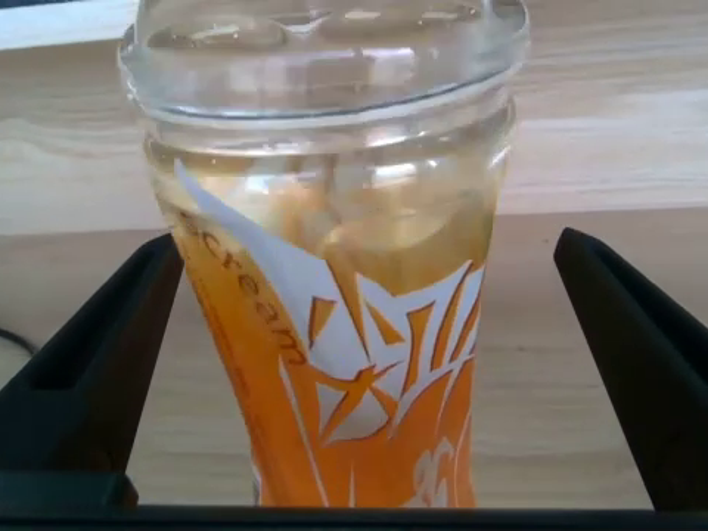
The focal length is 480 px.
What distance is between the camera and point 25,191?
17.29 inches

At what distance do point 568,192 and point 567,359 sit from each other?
19.0 cm

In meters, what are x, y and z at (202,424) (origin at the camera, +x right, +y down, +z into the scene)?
(-0.075, 0.079, 0.237)

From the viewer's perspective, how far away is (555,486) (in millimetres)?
198

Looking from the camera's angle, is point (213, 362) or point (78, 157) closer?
point (213, 362)

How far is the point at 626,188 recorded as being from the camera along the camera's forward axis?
0.396 metres

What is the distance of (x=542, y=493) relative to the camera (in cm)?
19.5

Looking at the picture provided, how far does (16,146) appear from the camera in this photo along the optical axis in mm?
415

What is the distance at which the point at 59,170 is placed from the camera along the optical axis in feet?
1.396

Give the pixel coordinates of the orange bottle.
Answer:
(337, 295)

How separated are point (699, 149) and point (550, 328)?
0.721 ft

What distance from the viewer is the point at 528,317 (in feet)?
0.952

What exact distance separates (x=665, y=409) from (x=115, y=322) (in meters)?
0.098

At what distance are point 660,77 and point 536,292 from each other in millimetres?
189

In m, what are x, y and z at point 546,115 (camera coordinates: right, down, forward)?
(0.146, -0.113, 0.371)

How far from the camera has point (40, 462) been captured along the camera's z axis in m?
0.062

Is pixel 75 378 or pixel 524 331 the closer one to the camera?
pixel 75 378

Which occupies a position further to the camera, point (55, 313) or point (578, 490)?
point (55, 313)
